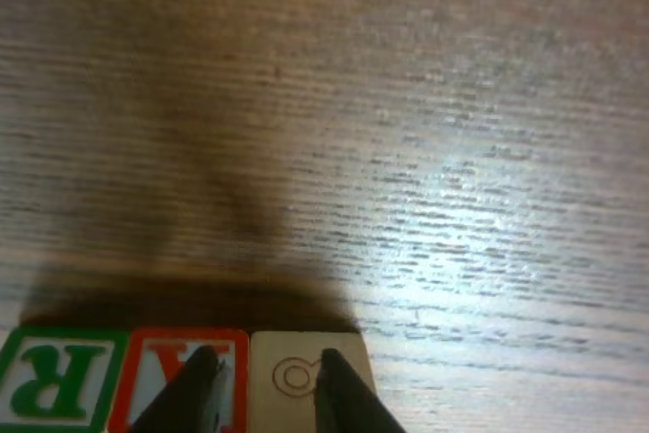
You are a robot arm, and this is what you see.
(1) Nudging the green-marked block at (37, 412) sideways with fingers on its right side in the camera's view: toward the gripper or away from the gripper?
Solution: Away from the gripper.
(2) Which side of the green-marked block at (37, 412), right or left from the camera's view, can a gripper come in from sideways with no risk of bumping the red-edged block at (162, 346)?
Solution: Left.
